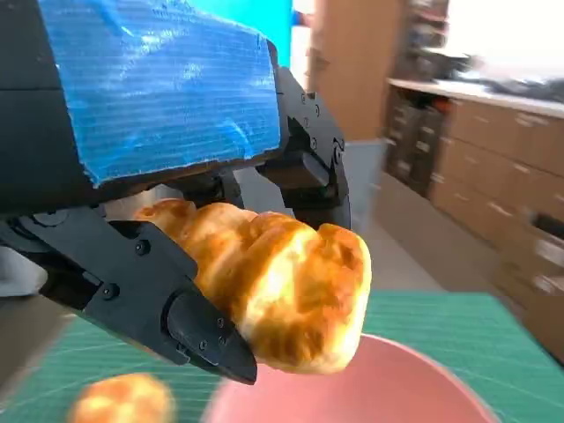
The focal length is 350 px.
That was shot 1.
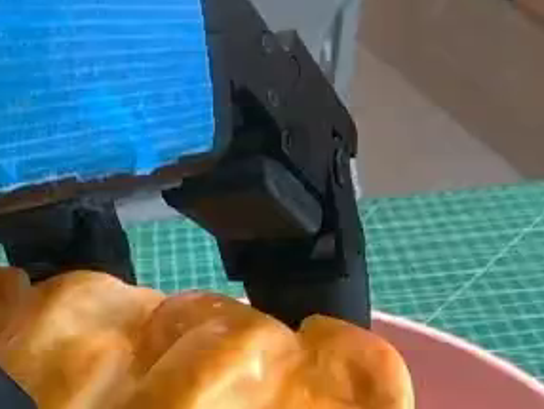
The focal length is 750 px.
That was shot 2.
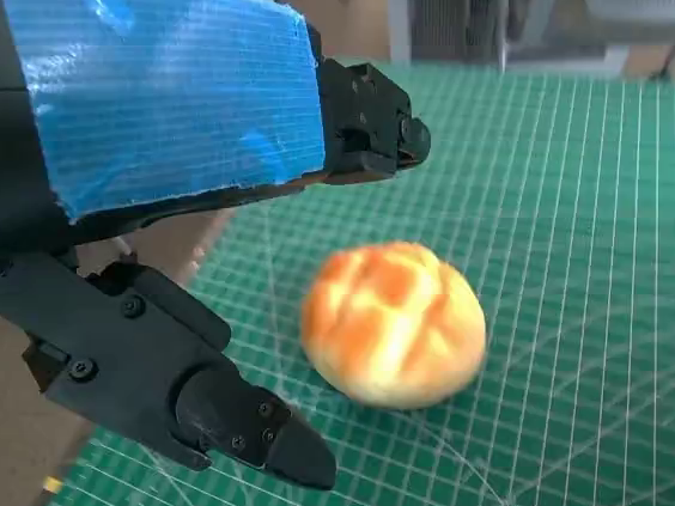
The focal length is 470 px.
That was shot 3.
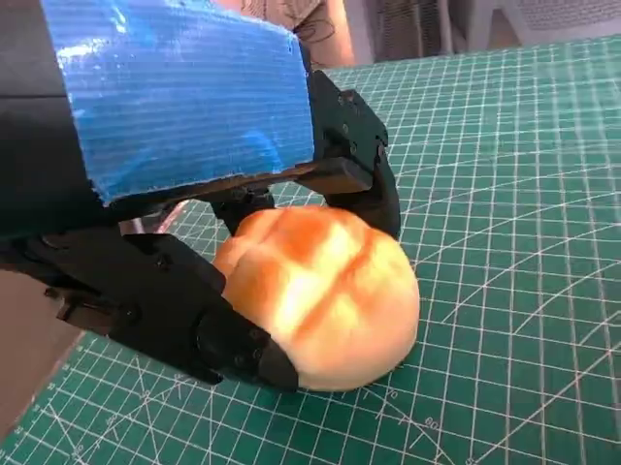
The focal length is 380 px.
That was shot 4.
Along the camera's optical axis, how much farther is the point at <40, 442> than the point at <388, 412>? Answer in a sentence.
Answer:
Relative to the point at <388, 412>, the point at <40, 442> is further back by 2.8 cm.
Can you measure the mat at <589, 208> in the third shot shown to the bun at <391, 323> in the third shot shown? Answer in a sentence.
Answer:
A string stretched from the mat at <589, 208> in the third shot shown to the bun at <391, 323> in the third shot shown would measure 15.4 cm.
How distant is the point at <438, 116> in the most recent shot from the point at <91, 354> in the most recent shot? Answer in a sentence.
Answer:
A string stretched from the point at <91, 354> in the most recent shot to the point at <438, 116> in the most recent shot would measure 23.8 cm.
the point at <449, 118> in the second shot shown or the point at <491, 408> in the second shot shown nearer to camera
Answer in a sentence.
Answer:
Between the point at <449, 118> in the second shot shown and the point at <491, 408> in the second shot shown, the one more in the foreground is the point at <491, 408> in the second shot shown.
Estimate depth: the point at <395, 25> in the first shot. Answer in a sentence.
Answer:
The camera sees the point at <395, 25> in the first shot at a depth of 295.9 cm.
